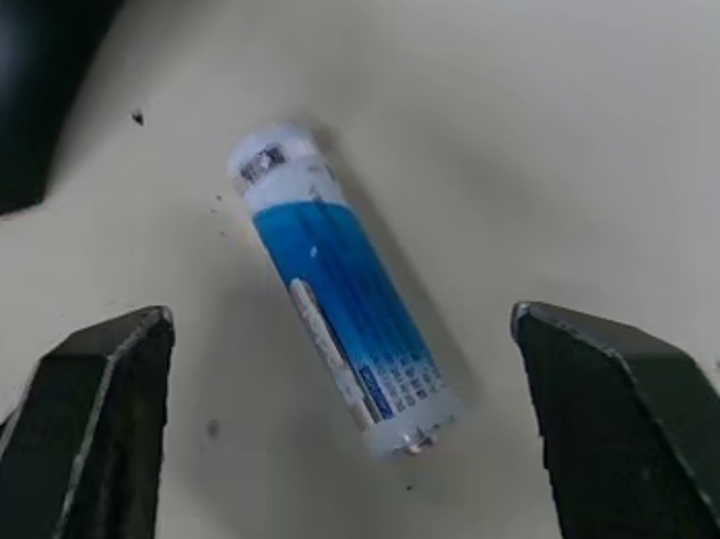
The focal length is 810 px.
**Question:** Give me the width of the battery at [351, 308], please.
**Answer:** 1.4 centimetres.

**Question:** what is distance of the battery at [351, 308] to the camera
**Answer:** 11.1 centimetres.

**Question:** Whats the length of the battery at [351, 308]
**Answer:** 5.2 centimetres.

